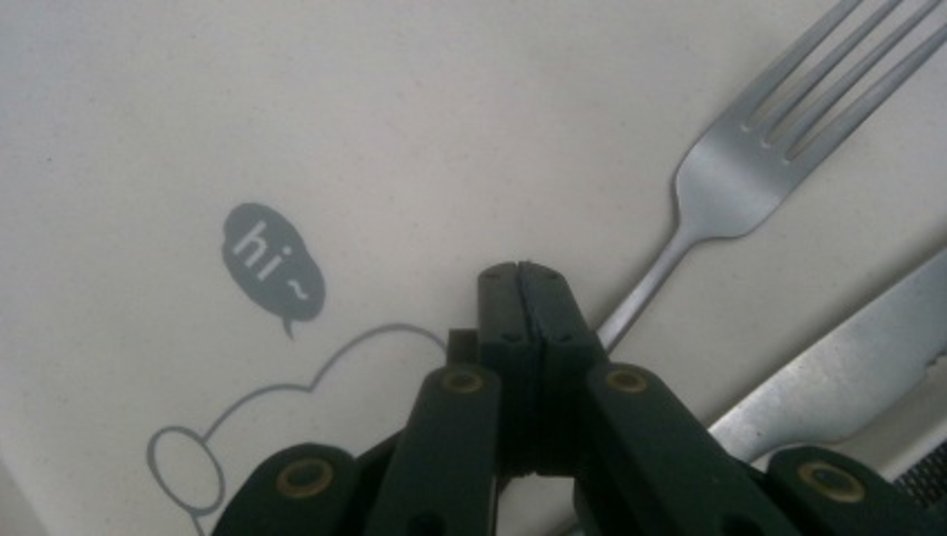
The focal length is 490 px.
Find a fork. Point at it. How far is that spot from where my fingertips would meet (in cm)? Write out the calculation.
Where the fingertips would meet: at (511, 296), depth ≈ 11.2 cm
Fork: at (764, 146), depth ≈ 11.4 cm
Forward = object depth − fingertip depth = 11.4 − 11.2 = 0.2 cm
Right of the fingertips ≈ 6.0 cm
Down from the fingertips ≈ -3.5 cm
Total distance = √(forward² + right² + down²) = √(0.2² + 6.0² + (-3.5)²) = 6.9 cm
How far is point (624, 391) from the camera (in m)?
0.07
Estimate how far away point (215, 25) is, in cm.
11.9
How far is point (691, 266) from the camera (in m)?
0.11
